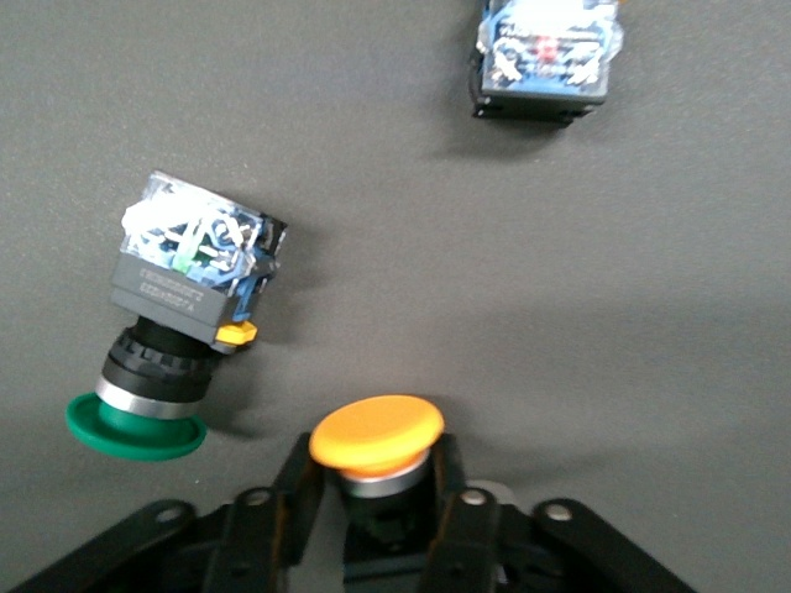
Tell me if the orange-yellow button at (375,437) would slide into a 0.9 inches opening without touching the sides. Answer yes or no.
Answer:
No
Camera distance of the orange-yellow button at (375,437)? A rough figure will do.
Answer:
5 inches
